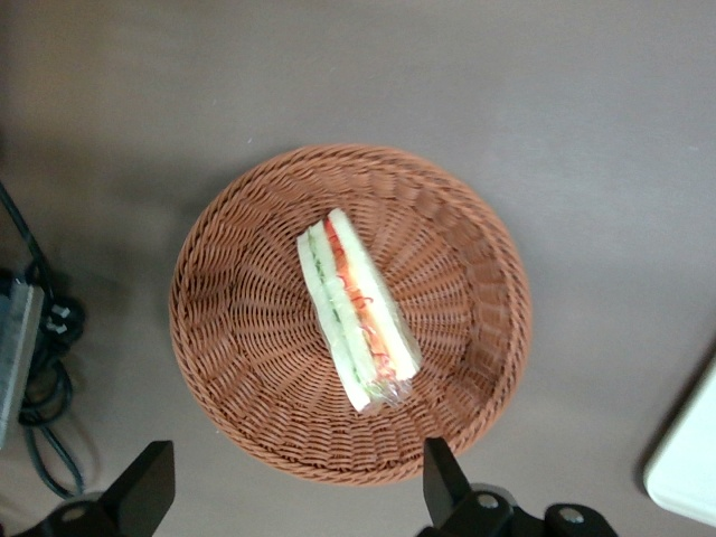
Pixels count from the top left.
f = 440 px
the basket located at (236, 368) span across (inches) ... 11
the basket located at (236, 368) depth value (inches) ... 16
the sandwich located at (356, 313) width across (inches) ... 2
the sandwich located at (356, 313) camera distance (inches) ... 12
